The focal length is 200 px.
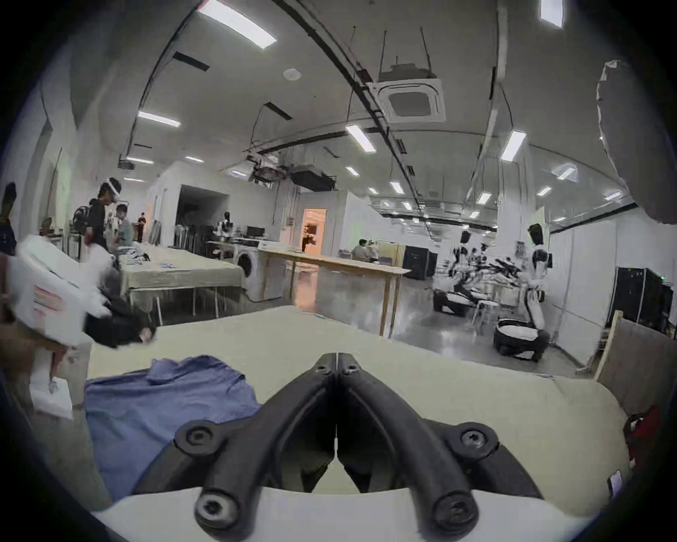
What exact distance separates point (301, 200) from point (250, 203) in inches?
85.13

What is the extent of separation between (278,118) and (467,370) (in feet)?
25.006

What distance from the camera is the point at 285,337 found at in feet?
2.729

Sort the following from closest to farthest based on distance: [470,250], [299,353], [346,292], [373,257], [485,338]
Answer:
[299,353] → [485,338] → [470,250] → [346,292] → [373,257]

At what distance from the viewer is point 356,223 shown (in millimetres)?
7756

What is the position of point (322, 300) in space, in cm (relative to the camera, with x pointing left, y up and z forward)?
(28.0, -50.8, 343.7)

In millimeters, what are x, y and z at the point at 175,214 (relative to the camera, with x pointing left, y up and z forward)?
(5188, 1802, 4794)

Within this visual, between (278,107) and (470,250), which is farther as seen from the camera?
(278,107)

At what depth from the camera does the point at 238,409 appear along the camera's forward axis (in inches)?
14.50

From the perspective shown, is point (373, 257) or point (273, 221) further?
point (273, 221)

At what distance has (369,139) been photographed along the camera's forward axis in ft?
12.795

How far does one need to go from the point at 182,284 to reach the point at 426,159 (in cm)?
849.1

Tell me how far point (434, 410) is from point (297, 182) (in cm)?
766.8

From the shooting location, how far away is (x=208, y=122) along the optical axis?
186.55 inches

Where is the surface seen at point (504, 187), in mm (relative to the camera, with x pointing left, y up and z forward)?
(-4675, 2352, 4020)

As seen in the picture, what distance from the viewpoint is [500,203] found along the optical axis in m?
4.176

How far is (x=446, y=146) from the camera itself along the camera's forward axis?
17.879 ft

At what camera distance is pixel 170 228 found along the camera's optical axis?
4764 mm

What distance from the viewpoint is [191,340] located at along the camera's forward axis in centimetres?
61.0

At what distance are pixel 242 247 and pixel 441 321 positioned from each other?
3201 millimetres

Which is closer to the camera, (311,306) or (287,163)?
(311,306)

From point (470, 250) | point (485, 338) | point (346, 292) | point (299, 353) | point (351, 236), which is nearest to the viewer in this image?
point (299, 353)

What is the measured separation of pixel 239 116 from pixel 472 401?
8065mm
